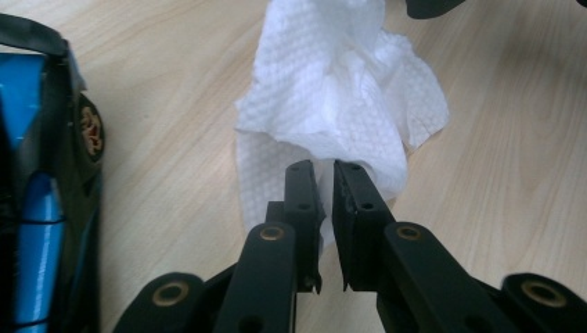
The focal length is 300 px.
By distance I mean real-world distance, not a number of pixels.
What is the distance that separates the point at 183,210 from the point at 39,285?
45 mm

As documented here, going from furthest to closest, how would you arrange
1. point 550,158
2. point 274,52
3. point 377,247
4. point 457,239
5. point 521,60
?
point 521,60, point 550,158, point 457,239, point 274,52, point 377,247

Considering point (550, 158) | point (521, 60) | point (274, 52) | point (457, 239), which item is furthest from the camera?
point (521, 60)

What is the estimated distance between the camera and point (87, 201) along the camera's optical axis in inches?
3.74

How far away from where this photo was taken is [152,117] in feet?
0.404

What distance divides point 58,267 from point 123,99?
7.1 centimetres

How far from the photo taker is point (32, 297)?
0.239 ft

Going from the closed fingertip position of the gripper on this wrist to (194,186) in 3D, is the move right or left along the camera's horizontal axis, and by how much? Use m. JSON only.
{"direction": "left", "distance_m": 0.048}

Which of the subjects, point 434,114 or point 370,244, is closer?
point 370,244

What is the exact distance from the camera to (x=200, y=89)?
13.3cm

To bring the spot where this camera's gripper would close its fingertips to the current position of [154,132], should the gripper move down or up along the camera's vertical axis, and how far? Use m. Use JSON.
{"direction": "up", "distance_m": 0.021}

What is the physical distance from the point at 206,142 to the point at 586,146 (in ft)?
0.693

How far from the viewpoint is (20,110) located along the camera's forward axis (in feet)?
0.276

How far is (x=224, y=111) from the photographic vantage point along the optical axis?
0.131 meters

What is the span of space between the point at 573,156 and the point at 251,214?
0.185 meters

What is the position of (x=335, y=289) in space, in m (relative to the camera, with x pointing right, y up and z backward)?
(0.016, -0.046, -0.112)

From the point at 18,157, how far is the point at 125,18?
89 millimetres

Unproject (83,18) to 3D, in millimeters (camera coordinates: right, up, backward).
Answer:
(-95, 67, -134)

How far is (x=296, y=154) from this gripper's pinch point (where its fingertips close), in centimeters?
1.9

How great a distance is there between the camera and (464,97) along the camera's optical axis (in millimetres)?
167

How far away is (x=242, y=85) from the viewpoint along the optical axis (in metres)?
0.139

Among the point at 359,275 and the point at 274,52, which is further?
the point at 274,52

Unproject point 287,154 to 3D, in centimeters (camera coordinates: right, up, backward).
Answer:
(-0.2, 0.4, -10.1)

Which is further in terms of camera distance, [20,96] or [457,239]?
[457,239]

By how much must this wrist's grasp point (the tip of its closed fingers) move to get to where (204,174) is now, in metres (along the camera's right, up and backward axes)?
(-0.045, 0.005, -0.005)

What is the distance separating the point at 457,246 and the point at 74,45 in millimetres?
187

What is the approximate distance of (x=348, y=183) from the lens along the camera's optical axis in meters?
0.083
